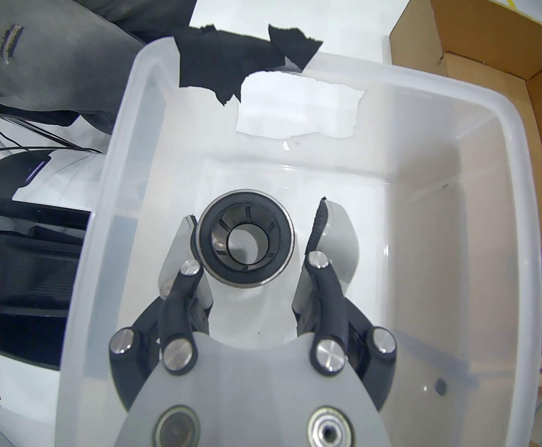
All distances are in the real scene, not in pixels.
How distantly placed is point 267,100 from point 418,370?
0.203 m

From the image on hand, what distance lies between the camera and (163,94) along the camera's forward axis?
10.7 cm

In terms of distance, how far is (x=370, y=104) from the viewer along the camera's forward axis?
0.356 ft

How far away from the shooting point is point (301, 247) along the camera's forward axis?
0.173 metres

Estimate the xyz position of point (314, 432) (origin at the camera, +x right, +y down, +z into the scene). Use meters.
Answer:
(0.011, 0.050, 0.042)

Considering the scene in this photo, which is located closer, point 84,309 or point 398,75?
point 84,309

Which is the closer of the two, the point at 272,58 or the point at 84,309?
the point at 84,309

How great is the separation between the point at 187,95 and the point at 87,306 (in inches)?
4.54

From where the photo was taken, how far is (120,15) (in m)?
0.327

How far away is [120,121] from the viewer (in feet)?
0.274

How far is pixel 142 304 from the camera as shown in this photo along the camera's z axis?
15.8 cm

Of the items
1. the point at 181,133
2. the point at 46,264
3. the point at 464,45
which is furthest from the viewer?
the point at 46,264

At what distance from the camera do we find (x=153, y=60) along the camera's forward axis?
0.297 ft

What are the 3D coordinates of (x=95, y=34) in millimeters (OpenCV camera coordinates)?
(-231, -248, 249)

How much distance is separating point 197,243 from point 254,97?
88mm

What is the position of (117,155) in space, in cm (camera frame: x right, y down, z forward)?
(-6.1, -2.5, 8.1)

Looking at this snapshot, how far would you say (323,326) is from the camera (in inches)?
2.53

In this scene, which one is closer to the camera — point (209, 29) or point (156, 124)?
point (209, 29)

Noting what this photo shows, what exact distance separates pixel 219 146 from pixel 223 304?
133 mm

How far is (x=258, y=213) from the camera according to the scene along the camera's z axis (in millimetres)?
114

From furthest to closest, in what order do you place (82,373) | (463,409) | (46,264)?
(46,264)
(463,409)
(82,373)

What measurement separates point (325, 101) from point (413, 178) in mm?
104

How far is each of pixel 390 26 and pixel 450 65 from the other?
0.087m
